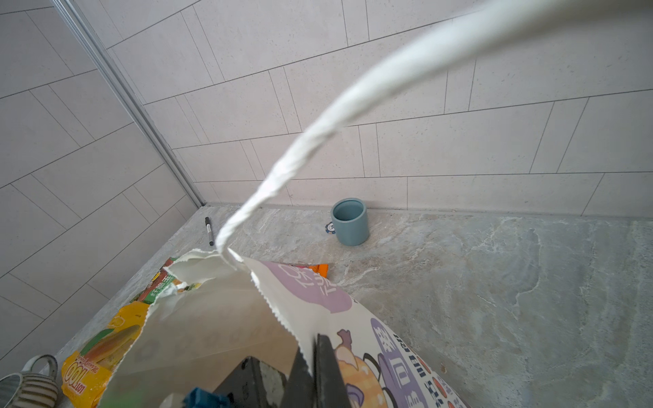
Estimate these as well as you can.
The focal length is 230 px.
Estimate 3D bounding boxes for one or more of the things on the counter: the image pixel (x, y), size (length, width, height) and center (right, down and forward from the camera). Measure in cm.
- blue mug: [349, 217]; [7.2, 7.1, 7.4]; [5.5, 4.4, 51.0] cm

